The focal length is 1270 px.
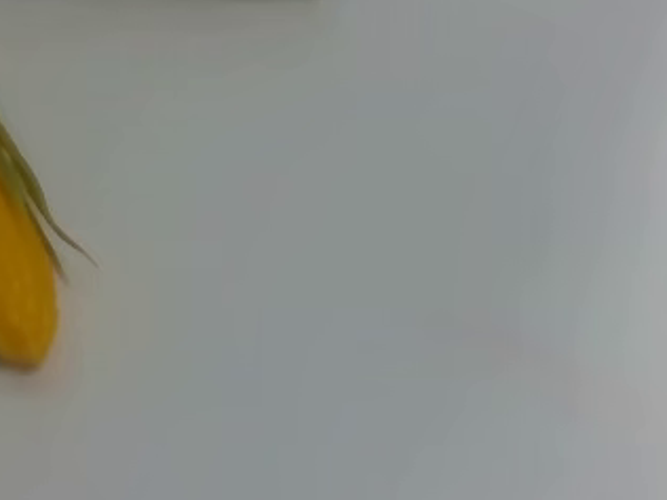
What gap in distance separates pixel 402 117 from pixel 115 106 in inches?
4.18

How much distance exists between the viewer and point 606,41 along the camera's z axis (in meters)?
0.484

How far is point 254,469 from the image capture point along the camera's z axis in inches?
14.69

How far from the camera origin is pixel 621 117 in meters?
0.458

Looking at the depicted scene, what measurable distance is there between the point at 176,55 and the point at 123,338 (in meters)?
0.132

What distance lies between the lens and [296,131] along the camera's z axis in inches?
18.15

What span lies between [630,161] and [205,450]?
181 millimetres

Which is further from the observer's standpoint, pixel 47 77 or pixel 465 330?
pixel 47 77

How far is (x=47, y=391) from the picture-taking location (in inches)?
15.56

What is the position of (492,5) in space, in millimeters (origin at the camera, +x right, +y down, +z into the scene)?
(62, -96, 501)

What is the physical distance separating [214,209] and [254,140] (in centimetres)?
3.5

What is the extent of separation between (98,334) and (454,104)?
0.156 meters

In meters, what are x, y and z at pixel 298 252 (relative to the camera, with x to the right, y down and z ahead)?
(-0.012, 0.001, 0.425)

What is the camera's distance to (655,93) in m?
0.465

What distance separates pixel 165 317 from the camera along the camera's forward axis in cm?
41.1

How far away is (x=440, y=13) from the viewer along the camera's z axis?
1.635ft

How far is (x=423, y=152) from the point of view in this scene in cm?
45.2

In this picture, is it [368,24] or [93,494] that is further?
[368,24]

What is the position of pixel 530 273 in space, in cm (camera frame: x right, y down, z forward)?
(6.5, 0.8, 41.5)

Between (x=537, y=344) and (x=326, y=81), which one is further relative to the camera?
(x=326, y=81)

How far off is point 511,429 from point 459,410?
0.017 m
